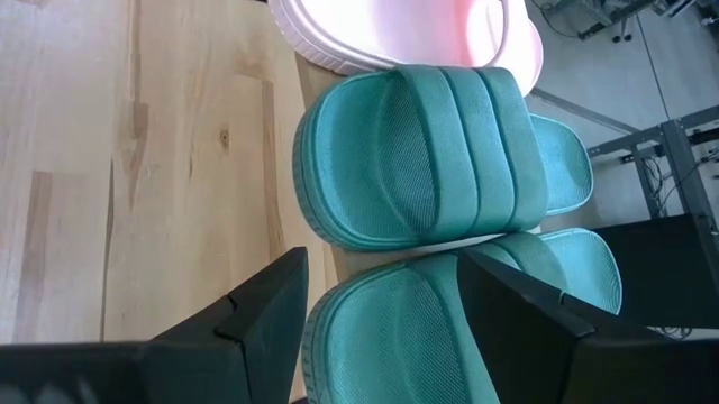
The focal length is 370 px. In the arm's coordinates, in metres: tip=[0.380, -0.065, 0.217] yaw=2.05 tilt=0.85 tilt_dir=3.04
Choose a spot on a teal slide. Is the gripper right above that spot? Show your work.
Teal slide: pixel (390, 352)
Going straight down, the gripper lands at: (223, 298)
Gap right in the image ≈ 0.033 m
Gap up in the image ≈ -0.030 m
Image right, in the arm's axes = (cos(yaw), sin(yaw)) = (cos(2.05), sin(2.05)) = (-0.461, 0.887)
Image up, in the arm's axes = (-sin(yaw), cos(yaw)) = (-0.887, -0.461)
Move = gap right × image right + gap up × image up = 0.033 × (-0.461, 0.887) + (-0.030) × (-0.887, -0.461) = (0.011, 0.043) m
Target = tip + move = (0.380, -0.065) + (0.011, 0.043) = (0.391, -0.022) m
Distance to move = √(0.011² + 0.043²) = 0.044 m
Lined up (within 0.02 m)? 0.044 ≥ 0.02, so no
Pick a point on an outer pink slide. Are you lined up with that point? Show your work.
Outer pink slide: pixel (355, 35)
Going straight down, the gripper lands at: (223, 298)
Gap right in the image ≈ 0.016 m
Gap up in the image ≈ 0.130 m
Image right, in the arm's axes = (cos(yaw), sin(yaw)) = (cos(2.05), sin(2.05)) = (-0.461, 0.887)
Image up, in the arm's axes = (-sin(yaw), cos(yaw)) = (-0.887, -0.461)
Move = gap right × image right + gap up × image up = 0.016 × (-0.461, 0.887) + 0.130 × (-0.887, -0.461) = (-0.123, -0.046) m
Target = tip + move = (0.380, -0.065) + (-0.123, -0.046) = (0.257, -0.111) m
Distance to move = √((-0.123)² + (-0.046)²) = 0.131 m
Lined up (within 0.02 m)? 0.131 ≥ 0.02, so no
